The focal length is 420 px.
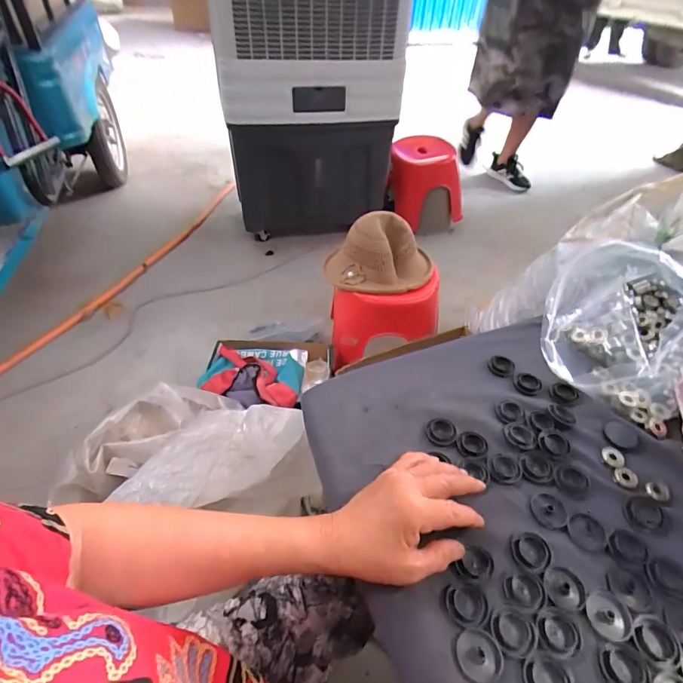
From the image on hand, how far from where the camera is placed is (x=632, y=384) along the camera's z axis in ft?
1.612

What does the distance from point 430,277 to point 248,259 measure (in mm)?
855

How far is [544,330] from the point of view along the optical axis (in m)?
0.516

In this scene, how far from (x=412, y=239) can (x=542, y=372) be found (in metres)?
0.626

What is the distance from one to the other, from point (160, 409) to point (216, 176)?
66.52 inches

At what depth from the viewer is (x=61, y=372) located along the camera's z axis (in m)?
1.194

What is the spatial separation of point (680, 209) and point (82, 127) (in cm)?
173.9

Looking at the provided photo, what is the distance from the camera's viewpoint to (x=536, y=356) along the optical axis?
556 millimetres

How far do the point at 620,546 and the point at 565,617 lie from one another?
0.301 feet

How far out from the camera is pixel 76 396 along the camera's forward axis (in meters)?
1.148

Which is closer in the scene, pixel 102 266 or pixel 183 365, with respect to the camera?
pixel 183 365

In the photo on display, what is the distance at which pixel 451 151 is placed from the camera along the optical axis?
1684 mm

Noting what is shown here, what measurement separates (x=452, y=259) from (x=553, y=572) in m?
1.489

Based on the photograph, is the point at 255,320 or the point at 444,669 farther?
the point at 255,320

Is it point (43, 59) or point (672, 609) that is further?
point (43, 59)

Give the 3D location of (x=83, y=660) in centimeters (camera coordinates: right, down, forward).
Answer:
(-14.2, 17.6, 23.2)

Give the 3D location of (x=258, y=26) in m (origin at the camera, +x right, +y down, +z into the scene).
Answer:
(-0.218, -0.833, 1.114)

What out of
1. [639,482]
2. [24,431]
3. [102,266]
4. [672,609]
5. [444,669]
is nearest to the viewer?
[444,669]

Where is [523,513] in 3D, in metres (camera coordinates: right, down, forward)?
(0.173, 0.164, 0.402)

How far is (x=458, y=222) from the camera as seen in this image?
1945mm

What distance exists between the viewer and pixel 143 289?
1.429 meters

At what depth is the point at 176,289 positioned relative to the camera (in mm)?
1530

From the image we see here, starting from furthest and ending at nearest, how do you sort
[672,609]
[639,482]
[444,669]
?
[639,482]
[672,609]
[444,669]
